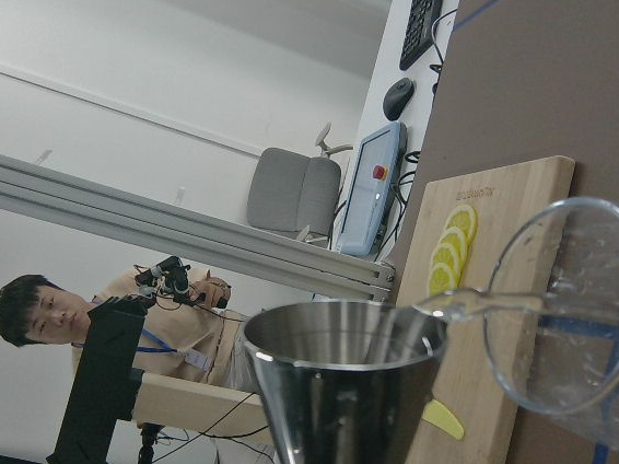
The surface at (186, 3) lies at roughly 9 feet from the camera.
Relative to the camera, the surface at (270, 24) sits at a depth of 9 feet.
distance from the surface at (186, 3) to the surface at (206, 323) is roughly 6 feet
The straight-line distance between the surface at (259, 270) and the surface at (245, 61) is 7 feet.
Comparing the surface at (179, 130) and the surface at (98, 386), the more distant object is the surface at (179, 130).
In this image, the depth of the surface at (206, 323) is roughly 6 feet.
